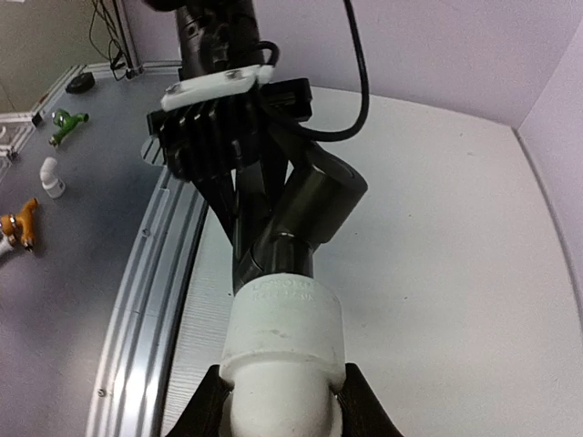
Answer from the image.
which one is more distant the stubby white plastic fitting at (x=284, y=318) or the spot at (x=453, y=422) the spot at (x=453, y=422)
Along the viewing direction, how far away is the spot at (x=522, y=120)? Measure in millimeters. about 685 mm
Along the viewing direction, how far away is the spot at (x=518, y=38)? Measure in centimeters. about 50.2 cm
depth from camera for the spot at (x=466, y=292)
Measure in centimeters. about 42.5 cm
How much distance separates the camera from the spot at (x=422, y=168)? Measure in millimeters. about 560 mm
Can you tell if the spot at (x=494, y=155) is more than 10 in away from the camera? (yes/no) yes
